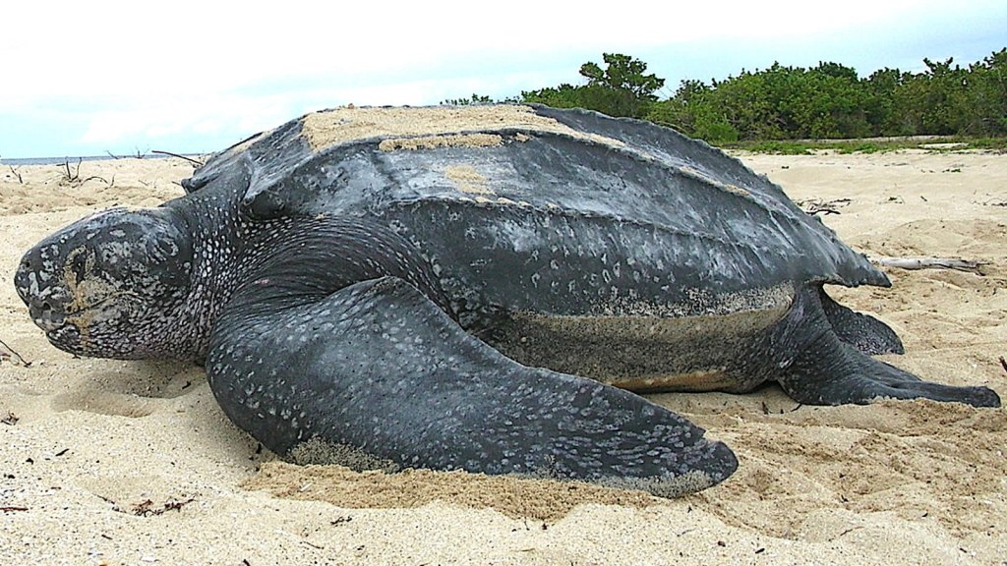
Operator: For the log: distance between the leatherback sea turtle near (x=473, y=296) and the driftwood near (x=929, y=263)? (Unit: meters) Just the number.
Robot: 2.072
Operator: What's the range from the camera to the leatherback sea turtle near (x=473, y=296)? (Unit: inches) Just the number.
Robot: 86.7
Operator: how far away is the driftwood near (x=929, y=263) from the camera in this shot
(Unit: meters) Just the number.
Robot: 3.689
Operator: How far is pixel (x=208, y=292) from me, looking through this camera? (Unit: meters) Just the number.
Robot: 2.342
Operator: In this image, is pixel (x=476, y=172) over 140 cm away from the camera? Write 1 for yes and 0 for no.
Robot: 1
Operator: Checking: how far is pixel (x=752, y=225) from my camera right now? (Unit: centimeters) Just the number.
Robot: 257.7
